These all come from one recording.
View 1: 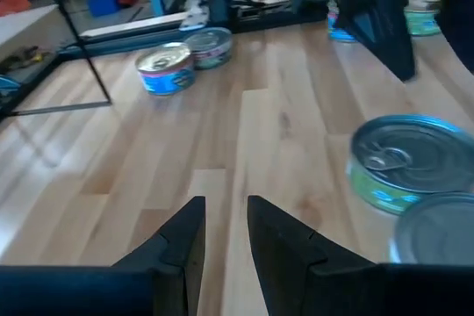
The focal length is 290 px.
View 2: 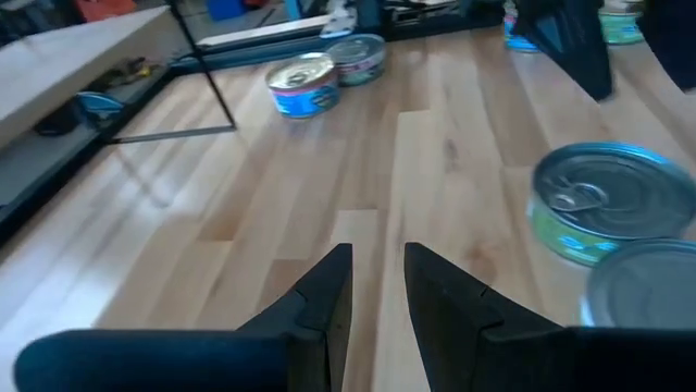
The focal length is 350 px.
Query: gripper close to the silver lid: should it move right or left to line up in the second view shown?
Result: right
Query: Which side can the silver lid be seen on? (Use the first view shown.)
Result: right
